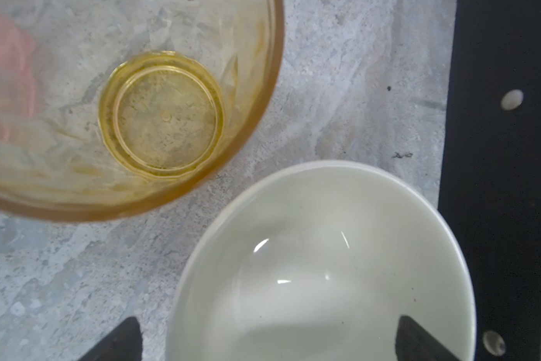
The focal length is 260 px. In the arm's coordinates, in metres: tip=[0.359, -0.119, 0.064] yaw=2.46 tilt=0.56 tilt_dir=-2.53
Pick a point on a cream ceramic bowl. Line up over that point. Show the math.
Cream ceramic bowl: pixel (330, 251)
Spot straight below the gripper: (249, 285)
Offset right in the image: about 0.046 m
Offset up in the image: about 0.018 m
Image right, in the arm's axes = (cos(yaw), sin(yaw)) = (cos(2.46), sin(2.46)) = (-0.777, 0.630)
Image up, in the arm's axes = (-sin(yaw), cos(yaw)) = (-0.630, -0.777)
Move = offset right * image right + offset up * image up = 0.046 * (-0.777, 0.630) + 0.018 * (-0.630, -0.777) = (-0.047, 0.015) m
Goal = tip + move = (0.359, -0.119) + (-0.047, 0.015) = (0.312, -0.104) m
Length of the move = sqrt((-0.047)^2 + 0.015^2) = 0.049 m
Lined up already (within 0.02 m)? 0.049 >= 0.02, so no
